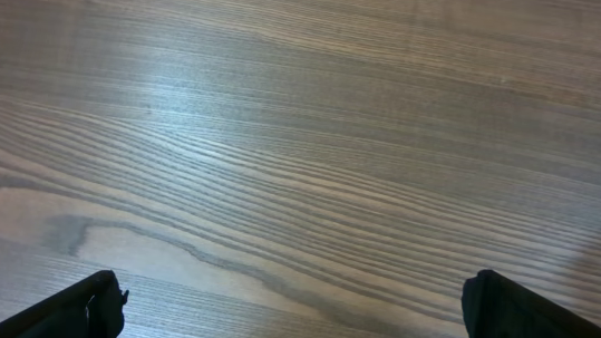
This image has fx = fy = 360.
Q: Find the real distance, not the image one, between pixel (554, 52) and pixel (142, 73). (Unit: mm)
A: roughly 445 millimeters
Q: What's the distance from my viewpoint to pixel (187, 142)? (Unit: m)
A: 0.386 meters from the camera.
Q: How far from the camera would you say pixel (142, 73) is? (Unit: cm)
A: I'd say 39.7 centimeters.
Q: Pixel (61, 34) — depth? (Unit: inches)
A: 16.1 inches or so.
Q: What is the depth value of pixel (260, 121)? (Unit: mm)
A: Maybe 385 millimeters.
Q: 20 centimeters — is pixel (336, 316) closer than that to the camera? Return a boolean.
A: False
